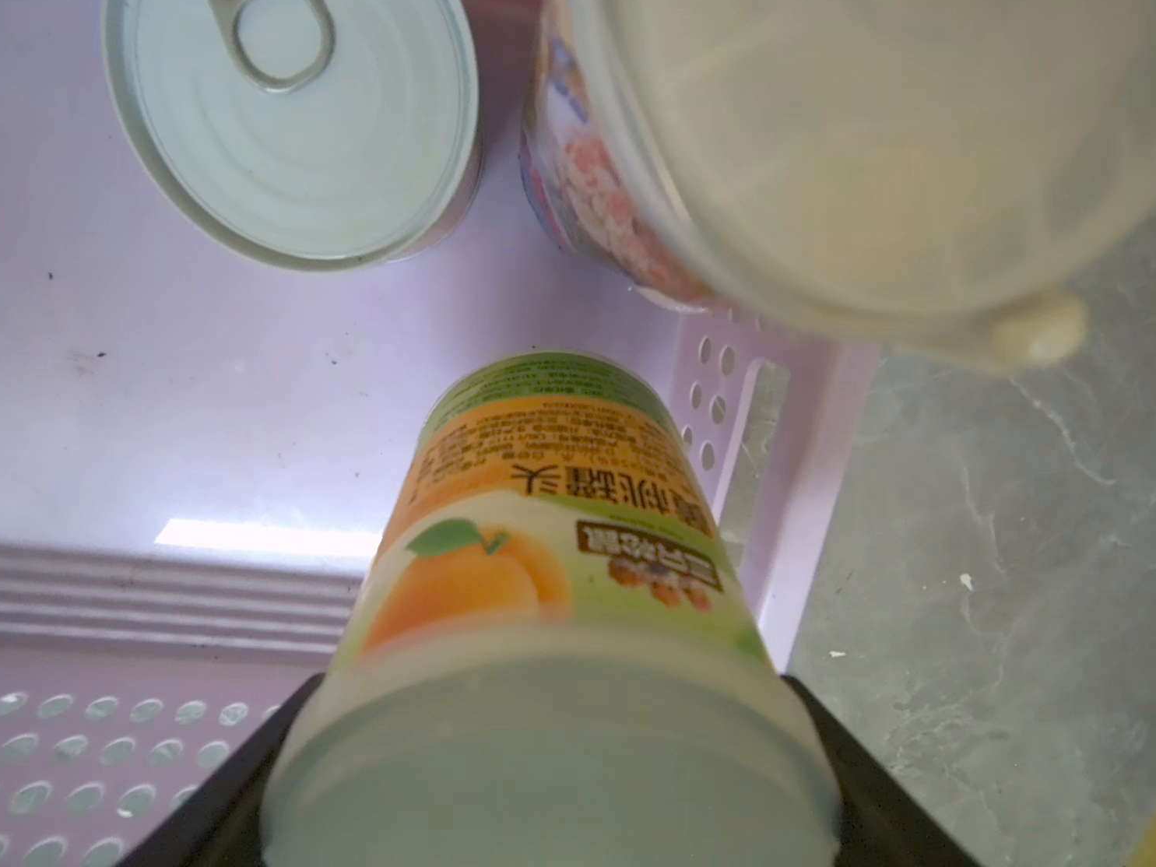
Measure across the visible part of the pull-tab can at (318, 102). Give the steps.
True span ≈ 7.8 cm
Edge pixels: (117, 102), (478, 102)
Apparent span = 478 − 117 = 361 px
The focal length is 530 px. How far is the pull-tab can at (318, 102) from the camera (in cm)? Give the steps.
Depth = focal length × true span ÷ apparent span = 530 × 7.8 ÷ 361 = 11.5 cm
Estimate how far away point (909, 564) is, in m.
0.242
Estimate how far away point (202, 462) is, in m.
0.196
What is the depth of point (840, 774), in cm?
7.0
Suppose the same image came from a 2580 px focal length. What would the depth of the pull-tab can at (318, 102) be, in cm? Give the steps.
Depth = focal length × true span ÷ apparent span = 2580 × 7.8 ÷ 361 = 55.7 cm
